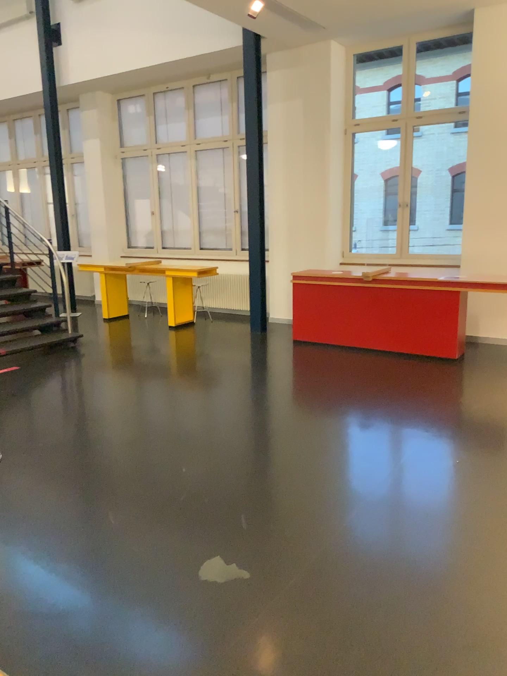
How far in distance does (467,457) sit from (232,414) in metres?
1.78

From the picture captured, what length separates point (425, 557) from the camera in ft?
8.50

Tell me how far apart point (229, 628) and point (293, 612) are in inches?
10.4

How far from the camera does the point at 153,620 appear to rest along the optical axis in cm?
223

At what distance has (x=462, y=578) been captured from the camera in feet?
7.99

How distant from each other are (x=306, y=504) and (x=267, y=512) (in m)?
0.23

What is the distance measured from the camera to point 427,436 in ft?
13.1

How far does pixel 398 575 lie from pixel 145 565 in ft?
3.75

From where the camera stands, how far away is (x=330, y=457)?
369 centimetres

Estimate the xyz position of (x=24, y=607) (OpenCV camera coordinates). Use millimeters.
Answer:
(-942, 1141, 2311)

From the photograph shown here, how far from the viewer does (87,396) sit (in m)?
4.99

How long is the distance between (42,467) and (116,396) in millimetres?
1418

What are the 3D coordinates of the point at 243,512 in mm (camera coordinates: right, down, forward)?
(-51, 982, 3031)

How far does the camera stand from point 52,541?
2783mm

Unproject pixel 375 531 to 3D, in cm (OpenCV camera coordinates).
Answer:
(62, 100, 281)

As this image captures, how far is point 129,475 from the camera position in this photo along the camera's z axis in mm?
3492

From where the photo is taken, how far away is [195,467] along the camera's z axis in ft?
11.8
